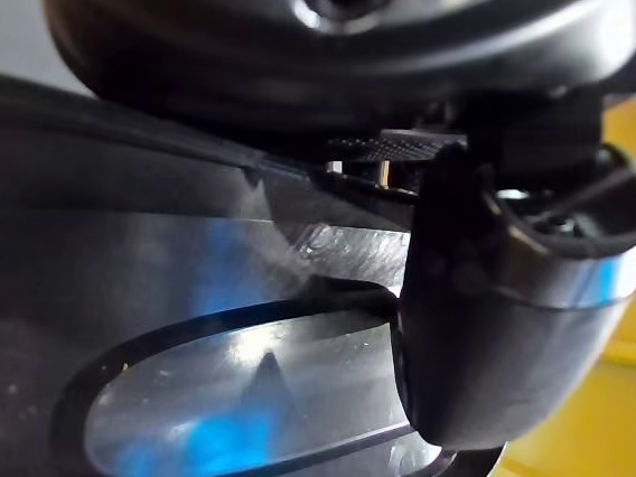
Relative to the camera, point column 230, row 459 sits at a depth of 10.2 cm.
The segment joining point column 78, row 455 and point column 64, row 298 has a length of 4.3 cm.
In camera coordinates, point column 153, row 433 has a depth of 8.9 cm.
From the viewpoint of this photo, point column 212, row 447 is 9.8 cm away.
